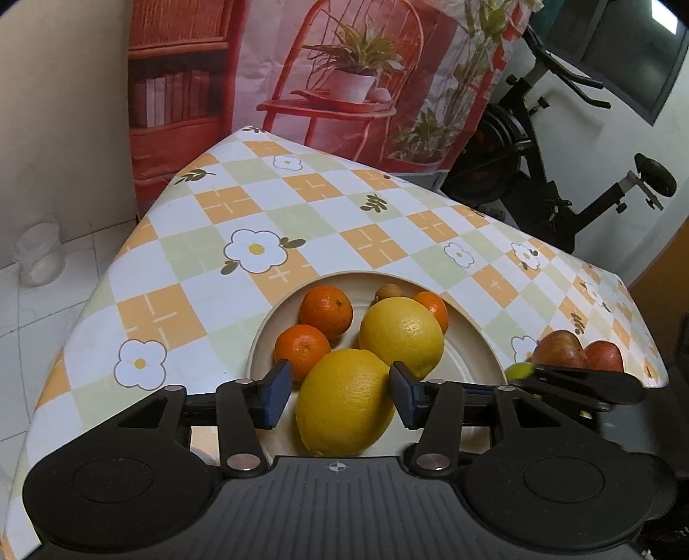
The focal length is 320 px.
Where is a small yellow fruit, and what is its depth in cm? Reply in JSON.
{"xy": [398, 329], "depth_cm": 19.6}
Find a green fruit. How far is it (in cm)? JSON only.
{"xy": [517, 368], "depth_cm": 23.2}
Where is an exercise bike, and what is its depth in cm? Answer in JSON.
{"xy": [486, 173], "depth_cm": 127.3}
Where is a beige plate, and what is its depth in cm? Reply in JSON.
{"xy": [470, 360], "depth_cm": 25.3}
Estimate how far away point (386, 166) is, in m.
1.054
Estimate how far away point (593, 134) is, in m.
1.001
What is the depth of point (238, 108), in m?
0.579
